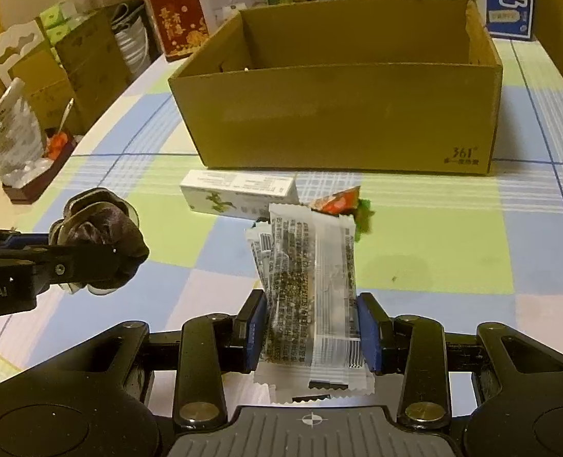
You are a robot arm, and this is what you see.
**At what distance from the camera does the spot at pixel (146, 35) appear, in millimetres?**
1547 mm

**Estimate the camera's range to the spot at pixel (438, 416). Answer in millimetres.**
56 mm

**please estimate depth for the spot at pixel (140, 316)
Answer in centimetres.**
34.5 cm

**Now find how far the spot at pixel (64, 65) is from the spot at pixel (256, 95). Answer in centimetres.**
109.6 cm

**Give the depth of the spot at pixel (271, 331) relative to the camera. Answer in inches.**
5.2 in

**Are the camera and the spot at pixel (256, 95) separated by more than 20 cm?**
yes

